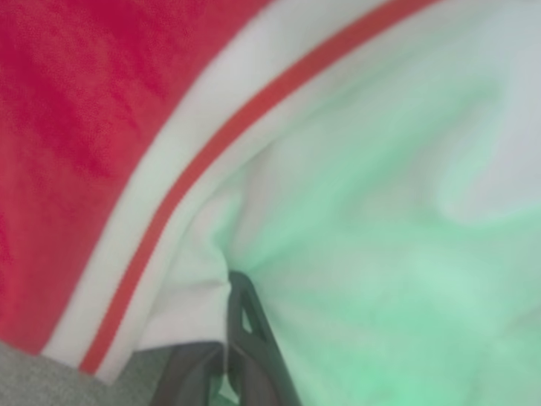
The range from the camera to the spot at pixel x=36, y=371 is 3 in.
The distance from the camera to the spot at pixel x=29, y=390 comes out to 3 in.
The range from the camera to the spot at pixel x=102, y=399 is 3 in.
